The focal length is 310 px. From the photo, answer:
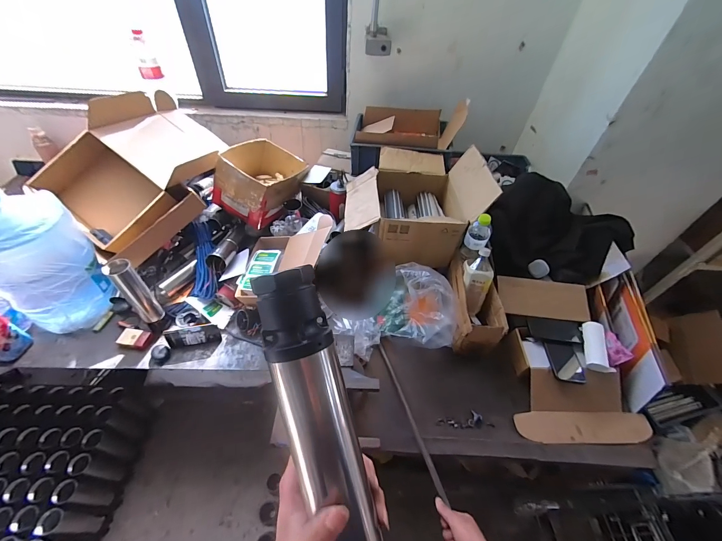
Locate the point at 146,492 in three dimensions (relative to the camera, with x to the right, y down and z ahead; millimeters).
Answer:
(-887, 919, 1262)

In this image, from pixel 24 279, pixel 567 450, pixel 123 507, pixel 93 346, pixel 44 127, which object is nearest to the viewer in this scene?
pixel 567 450

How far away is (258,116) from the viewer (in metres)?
1.51

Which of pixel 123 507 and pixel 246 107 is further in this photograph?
pixel 246 107

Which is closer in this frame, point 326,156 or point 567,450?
point 567,450

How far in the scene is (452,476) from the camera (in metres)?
1.27

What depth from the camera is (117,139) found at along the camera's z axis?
45.95 inches

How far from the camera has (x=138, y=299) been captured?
3.162ft

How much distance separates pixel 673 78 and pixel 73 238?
202.8 cm

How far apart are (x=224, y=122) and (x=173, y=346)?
43.63 inches

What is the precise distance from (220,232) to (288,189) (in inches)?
13.70

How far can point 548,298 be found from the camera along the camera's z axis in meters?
0.94

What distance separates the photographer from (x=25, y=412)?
119.2 centimetres

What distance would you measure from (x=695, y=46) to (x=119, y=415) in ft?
7.85

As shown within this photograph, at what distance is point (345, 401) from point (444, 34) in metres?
1.45

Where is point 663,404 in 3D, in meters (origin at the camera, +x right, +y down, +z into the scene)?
(1.685, 0.748, 1.700)

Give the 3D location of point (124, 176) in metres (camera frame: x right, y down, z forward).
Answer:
(-0.931, -0.371, 1.202)

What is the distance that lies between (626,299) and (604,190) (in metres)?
0.55

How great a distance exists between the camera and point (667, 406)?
1714 millimetres

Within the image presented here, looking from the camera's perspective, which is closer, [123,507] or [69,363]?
[69,363]

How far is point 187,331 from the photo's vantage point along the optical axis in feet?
3.31

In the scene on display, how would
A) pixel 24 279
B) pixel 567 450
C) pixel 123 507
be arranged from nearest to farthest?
pixel 567 450, pixel 24 279, pixel 123 507

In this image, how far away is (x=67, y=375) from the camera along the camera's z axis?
5.277 feet
